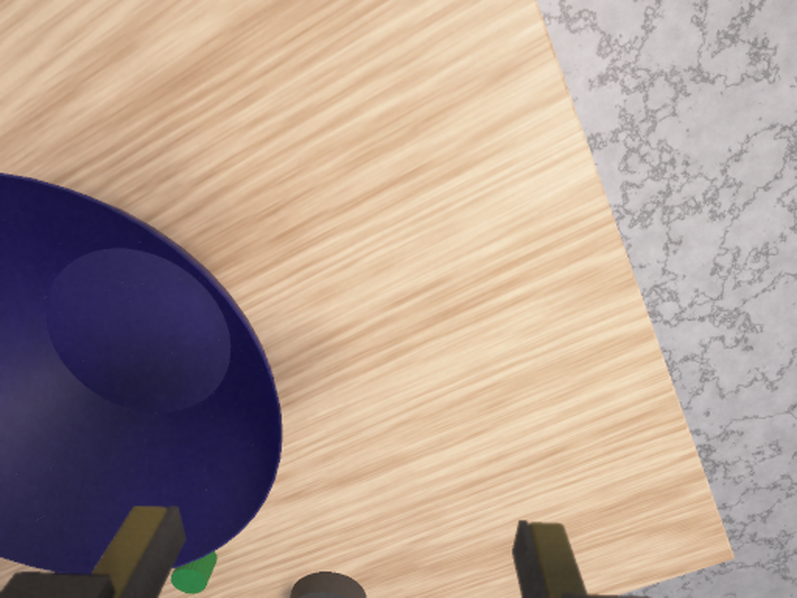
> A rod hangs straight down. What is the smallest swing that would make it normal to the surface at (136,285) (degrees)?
0 deg.
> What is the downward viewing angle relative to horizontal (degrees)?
68 deg.
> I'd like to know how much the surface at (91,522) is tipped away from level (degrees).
59 deg.
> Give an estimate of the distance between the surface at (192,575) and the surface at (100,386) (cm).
17.7 cm.
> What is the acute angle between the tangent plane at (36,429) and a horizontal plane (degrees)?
54 deg.
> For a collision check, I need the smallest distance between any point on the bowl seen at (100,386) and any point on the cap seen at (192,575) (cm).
10.1 cm.
